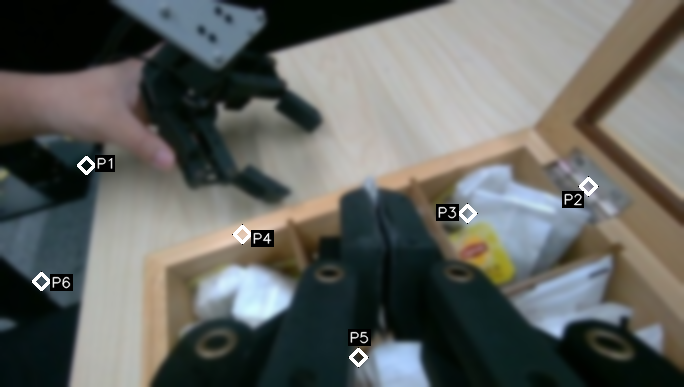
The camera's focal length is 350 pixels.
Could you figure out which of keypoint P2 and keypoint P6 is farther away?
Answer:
Keypoint P6, by depth.
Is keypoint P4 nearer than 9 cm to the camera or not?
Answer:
no
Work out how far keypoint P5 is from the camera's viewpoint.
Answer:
Estimated at 15.4 cm.
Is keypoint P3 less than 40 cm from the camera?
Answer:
yes
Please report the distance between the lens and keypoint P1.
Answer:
That's 124.6 cm.
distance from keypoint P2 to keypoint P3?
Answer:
That's roughly 6.2 cm.
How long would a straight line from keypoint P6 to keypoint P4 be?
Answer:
I get 121.4 cm.
